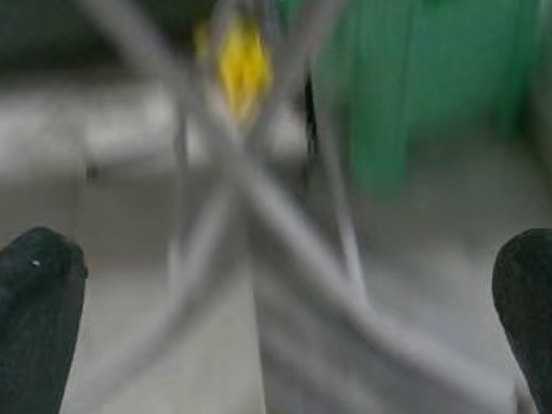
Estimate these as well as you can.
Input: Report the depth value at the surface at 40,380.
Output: Roughly 3.1 in from the viewpoint.
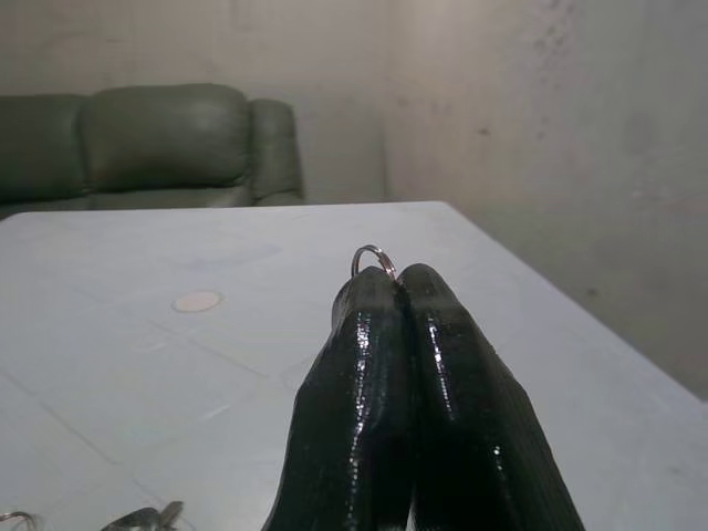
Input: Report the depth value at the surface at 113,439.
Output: Roughly 11.3 in from the viewpoint.
